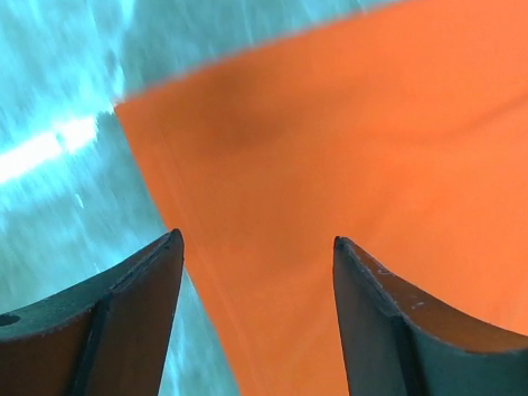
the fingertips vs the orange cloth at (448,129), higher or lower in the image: lower
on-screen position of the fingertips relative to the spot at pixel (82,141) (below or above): below
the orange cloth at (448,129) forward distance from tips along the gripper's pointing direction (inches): 5.0
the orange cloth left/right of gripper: right
